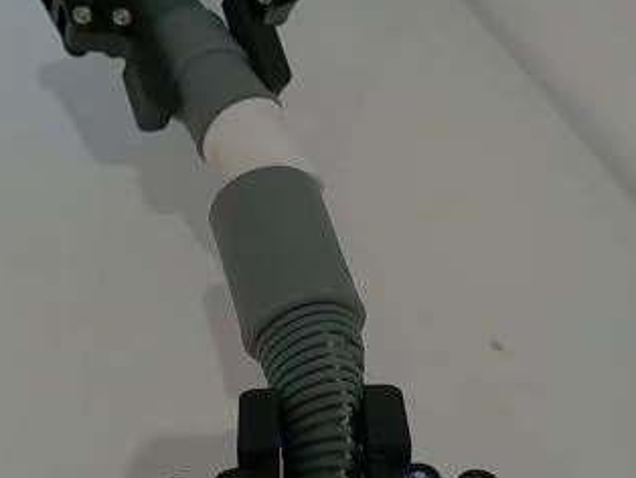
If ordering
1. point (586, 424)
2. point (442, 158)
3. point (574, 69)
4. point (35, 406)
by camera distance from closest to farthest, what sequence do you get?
point (35, 406) < point (586, 424) < point (442, 158) < point (574, 69)

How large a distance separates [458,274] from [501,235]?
3.6 centimetres

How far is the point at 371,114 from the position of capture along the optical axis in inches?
14.70

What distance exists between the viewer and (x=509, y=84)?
43.2cm

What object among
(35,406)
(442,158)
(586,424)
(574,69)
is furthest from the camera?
(574,69)

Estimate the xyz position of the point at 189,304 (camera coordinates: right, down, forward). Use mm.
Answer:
(-43, 22, 267)

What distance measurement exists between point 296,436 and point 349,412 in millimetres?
12

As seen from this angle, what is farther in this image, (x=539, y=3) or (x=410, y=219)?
(x=539, y=3)

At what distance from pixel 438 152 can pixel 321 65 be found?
0.232ft

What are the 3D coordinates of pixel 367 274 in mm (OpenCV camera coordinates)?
(19, 14, 303)

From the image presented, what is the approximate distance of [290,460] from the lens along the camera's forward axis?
0.519 feet

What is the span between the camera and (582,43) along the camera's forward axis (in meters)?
0.485

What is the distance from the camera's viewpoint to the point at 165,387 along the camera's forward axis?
24.3 cm

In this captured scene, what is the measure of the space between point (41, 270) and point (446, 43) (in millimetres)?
269

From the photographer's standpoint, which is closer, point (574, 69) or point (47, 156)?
point (47, 156)

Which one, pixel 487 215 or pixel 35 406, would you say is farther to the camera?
pixel 487 215

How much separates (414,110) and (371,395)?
24.3 cm

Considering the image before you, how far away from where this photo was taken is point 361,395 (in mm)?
166

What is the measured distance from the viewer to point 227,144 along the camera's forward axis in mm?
197

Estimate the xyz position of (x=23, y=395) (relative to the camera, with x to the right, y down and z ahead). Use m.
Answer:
(-0.086, 0.046, 0.227)

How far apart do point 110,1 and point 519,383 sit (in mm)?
188

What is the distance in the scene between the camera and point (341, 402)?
0.163m

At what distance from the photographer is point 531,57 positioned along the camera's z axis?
0.461 metres
